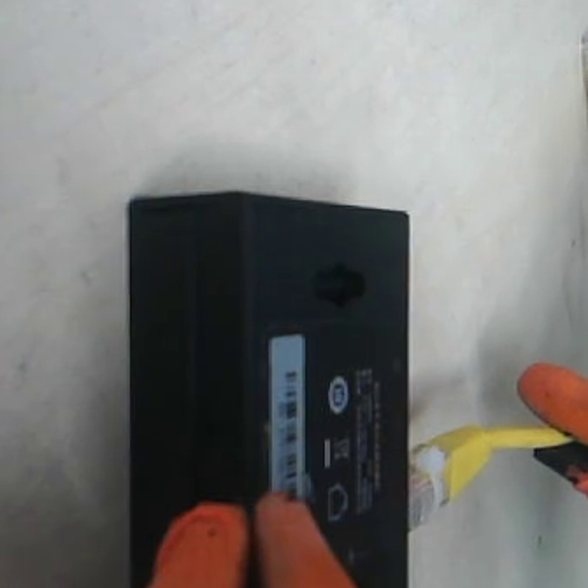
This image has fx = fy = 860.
Operator: Say whether the black network box at 267,367 is less than 6 cm from the pincer tips. (Y/N)
Robot: Y.
